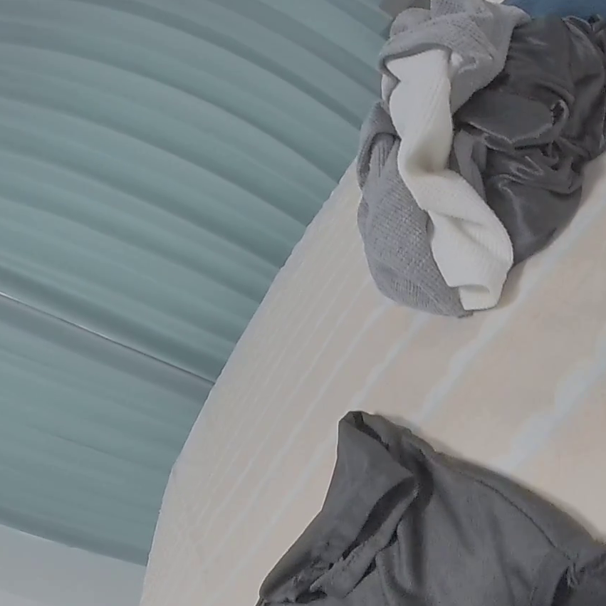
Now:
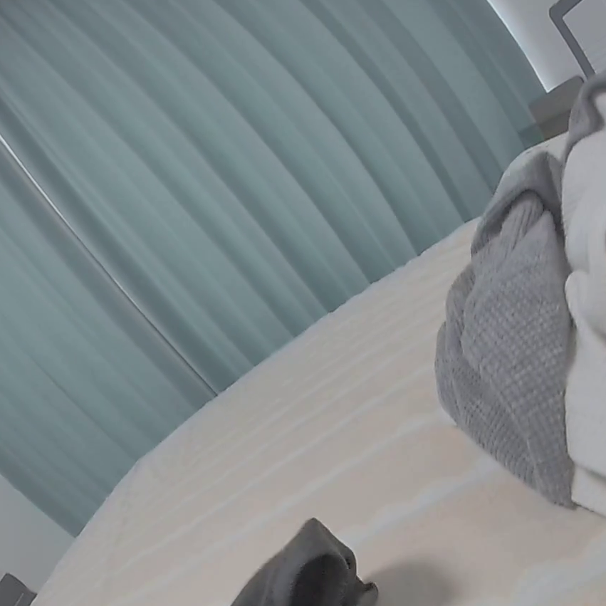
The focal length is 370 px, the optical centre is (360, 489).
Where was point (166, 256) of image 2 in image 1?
[116, 284]
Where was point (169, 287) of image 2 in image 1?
[131, 309]
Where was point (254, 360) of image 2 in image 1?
[234, 338]
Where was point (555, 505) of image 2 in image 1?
[461, 318]
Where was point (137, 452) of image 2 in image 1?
[166, 464]
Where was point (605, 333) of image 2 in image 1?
[439, 212]
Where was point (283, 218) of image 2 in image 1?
[203, 203]
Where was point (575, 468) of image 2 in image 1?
[456, 290]
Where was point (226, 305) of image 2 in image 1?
[188, 301]
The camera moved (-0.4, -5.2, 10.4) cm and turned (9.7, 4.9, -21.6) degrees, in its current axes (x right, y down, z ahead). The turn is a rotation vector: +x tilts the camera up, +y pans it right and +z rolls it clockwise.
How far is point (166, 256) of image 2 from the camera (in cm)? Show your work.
Match in image 1: (116, 284)
Lens distortion: too large to triangulate
Estimated depth ≈ 115.3 cm
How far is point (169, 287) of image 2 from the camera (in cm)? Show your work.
Match in image 1: (131, 309)
Lens distortion: too large to triangulate
Estimated depth ≈ 122.6 cm
